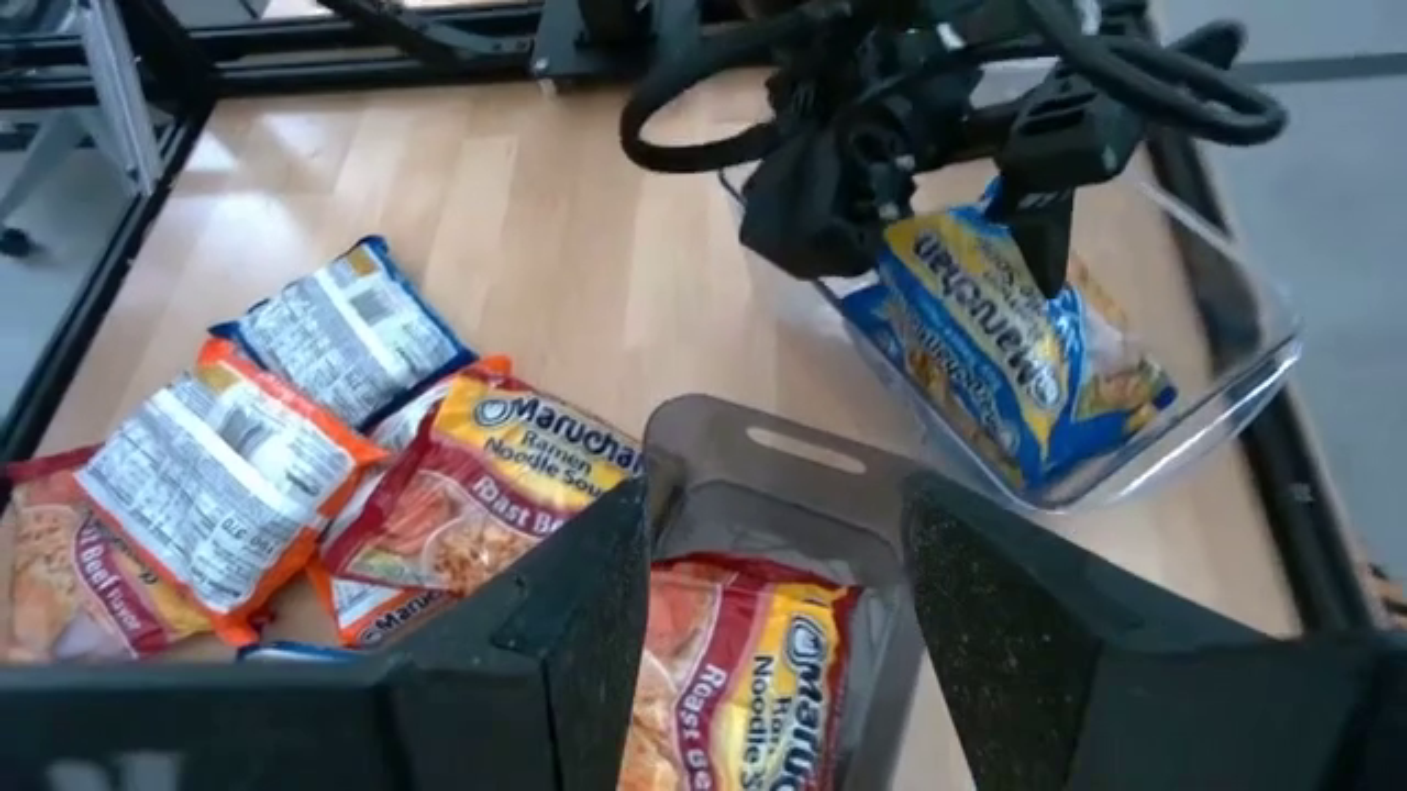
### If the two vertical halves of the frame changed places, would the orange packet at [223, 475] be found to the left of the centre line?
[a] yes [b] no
b

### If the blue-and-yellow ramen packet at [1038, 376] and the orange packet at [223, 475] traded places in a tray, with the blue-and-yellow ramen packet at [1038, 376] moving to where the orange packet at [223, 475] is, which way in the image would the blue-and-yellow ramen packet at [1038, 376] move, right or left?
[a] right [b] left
b

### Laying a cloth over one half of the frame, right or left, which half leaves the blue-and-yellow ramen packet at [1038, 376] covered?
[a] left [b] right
b

